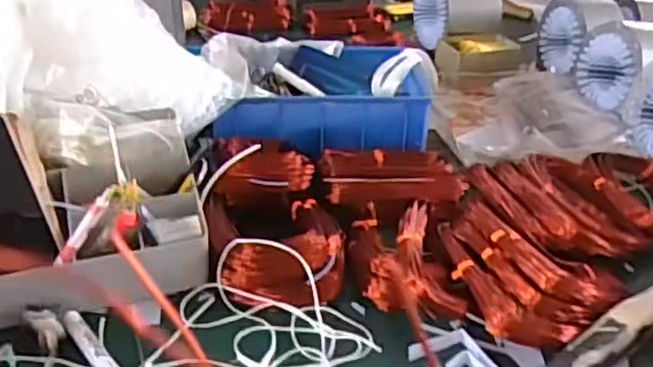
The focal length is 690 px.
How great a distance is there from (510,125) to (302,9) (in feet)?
2.011

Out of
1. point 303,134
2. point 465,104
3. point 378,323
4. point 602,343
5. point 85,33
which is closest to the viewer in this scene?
point 602,343

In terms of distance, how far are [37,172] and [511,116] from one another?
0.672 meters

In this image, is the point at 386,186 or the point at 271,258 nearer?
the point at 271,258

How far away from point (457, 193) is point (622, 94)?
0.394 metres

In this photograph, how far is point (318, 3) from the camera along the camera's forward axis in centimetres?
145.5

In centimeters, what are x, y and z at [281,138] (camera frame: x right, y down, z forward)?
(-5.8, -5.9, 89.8)

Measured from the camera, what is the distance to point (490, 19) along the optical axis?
1214 mm

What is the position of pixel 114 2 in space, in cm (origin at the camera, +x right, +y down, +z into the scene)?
(-22.7, -19.5, 75.0)

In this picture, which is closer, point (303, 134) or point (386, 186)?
point (386, 186)

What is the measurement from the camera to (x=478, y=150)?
862mm

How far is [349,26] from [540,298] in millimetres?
880

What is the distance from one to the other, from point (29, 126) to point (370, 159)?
16.27 inches

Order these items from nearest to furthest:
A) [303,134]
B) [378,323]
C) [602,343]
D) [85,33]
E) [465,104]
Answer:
[602,343], [378,323], [85,33], [303,134], [465,104]

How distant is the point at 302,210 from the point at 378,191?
0.089m

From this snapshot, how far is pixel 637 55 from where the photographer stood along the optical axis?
96.7 cm

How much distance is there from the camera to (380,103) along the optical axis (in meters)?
0.885

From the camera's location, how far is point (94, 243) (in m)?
0.633

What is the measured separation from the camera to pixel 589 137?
3.234 feet

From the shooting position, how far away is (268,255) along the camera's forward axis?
63.5cm

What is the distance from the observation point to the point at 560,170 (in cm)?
86.8

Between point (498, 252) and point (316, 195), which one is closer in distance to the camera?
point (498, 252)

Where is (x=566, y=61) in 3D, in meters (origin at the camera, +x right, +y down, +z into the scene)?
(0.406, -0.207, 1.160)
